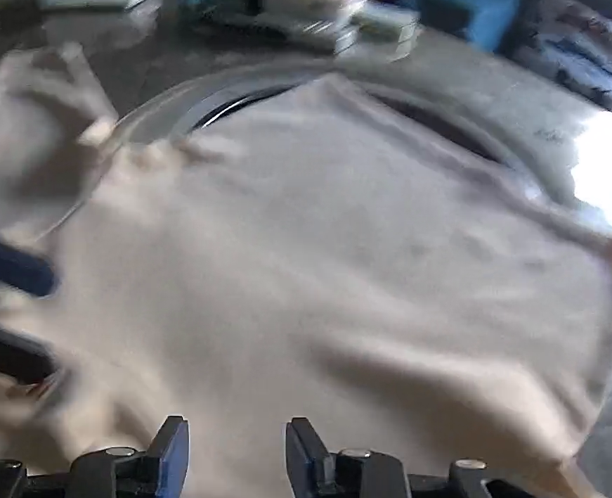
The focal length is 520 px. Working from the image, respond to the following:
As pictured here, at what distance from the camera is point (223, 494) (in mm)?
154

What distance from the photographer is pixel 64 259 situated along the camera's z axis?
0.736ft

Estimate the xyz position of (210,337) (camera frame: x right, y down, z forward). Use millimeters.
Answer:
(-39, 36, 207)

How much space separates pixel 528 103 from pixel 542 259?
10.20 inches

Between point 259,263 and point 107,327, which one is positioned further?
point 259,263

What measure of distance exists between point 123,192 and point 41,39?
0.325 m

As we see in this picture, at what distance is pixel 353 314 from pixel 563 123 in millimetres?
366

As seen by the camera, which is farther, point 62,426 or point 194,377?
point 194,377

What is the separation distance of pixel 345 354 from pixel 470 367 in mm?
55

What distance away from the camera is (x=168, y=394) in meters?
0.184

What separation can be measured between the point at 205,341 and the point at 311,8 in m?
0.424

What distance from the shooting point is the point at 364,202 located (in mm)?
306

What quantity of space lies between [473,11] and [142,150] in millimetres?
1300

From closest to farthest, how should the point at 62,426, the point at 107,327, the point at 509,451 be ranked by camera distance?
the point at 62,426 < the point at 509,451 < the point at 107,327

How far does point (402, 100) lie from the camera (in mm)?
432

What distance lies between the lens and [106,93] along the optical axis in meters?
0.377

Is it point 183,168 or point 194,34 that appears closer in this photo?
point 183,168

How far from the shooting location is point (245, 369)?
0.198 metres

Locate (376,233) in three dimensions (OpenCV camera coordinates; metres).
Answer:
(0.039, -0.009, 0.287)

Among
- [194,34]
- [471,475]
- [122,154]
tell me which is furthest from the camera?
[194,34]

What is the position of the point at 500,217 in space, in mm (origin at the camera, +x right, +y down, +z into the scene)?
(124, -22, 317)

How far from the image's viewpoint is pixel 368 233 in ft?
0.937

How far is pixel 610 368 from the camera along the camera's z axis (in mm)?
226
